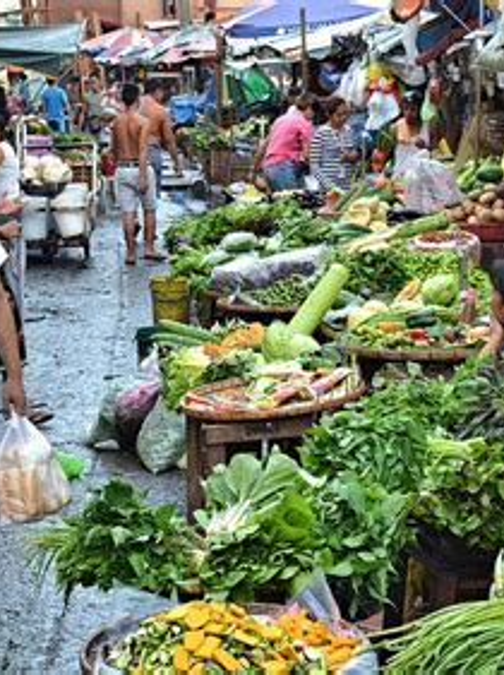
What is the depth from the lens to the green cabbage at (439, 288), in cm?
995.3
